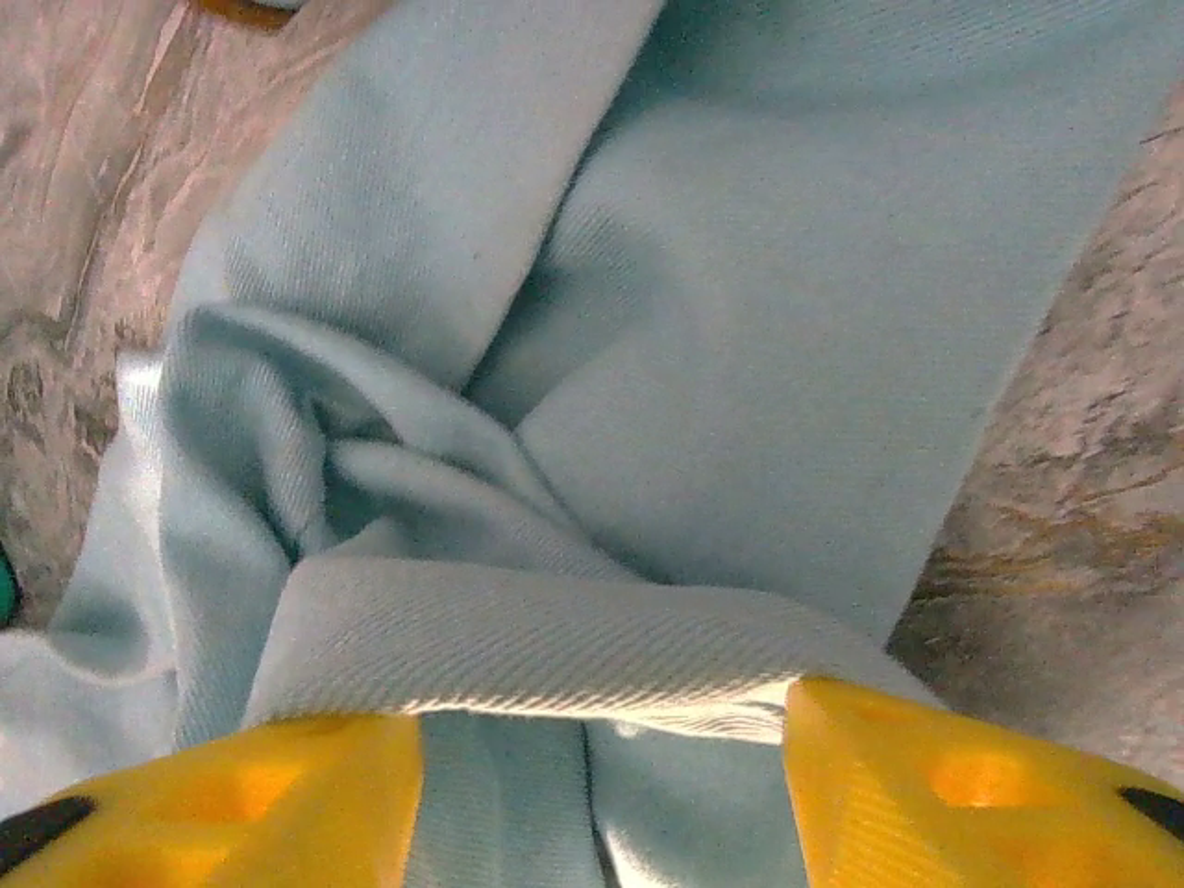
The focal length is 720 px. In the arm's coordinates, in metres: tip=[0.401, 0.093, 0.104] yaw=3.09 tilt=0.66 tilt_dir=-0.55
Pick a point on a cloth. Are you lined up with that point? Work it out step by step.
Cloth: pixel (552, 420)
Where the gripper would land if lowered straight down: (775, 584)
Error right in the image ≈ -0.050 m
Error up in the image ≈ 0.030 m
Image right, in the arm's axes = (cos(yaw), sin(yaw)) = (cos(3.09), sin(3.09)) = (-0.999, 0.052)
Image up, in the arm's axes = (-sin(yaw), cos(yaw)) = (-0.052, -0.999)
Move = error right × image right + error up × image up = -0.050 × (-0.999, 0.052) + 0.030 × (-0.052, -0.999) = (0.048, -0.033) m
Goal = tip + move = (0.401, 0.093) + (0.048, -0.033) = (0.449, 0.060) m
Distance to move = √(0.048² + (-0.033)²) = 0.058 m
Lined up (within 0.02 m)? 0.058 ≥ 0.02, so no
